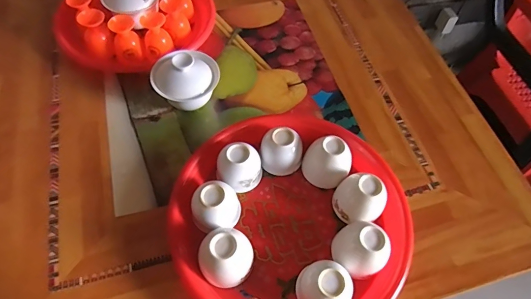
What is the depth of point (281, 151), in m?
0.427
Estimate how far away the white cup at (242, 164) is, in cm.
43.6
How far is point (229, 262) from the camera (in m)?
0.352
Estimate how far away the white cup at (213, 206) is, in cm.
40.9
